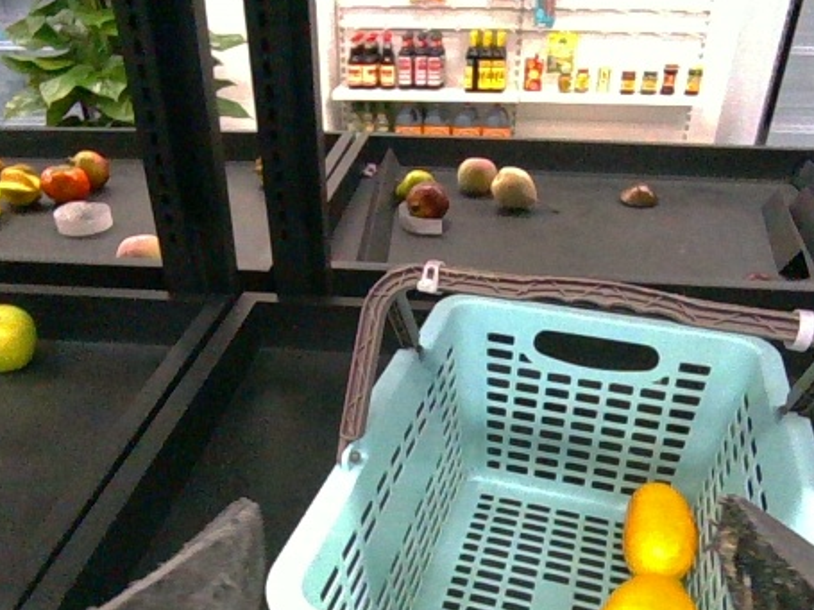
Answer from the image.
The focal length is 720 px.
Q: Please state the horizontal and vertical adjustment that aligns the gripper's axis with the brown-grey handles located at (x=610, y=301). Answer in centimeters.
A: right by 10.1 centimeters / down by 10.0 centimeters
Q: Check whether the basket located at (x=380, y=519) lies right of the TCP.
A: nope
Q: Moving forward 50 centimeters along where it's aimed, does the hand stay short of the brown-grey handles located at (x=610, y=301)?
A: nope
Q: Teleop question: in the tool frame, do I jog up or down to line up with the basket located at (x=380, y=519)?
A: down
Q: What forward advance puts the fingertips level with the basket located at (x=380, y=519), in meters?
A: 0.290 meters
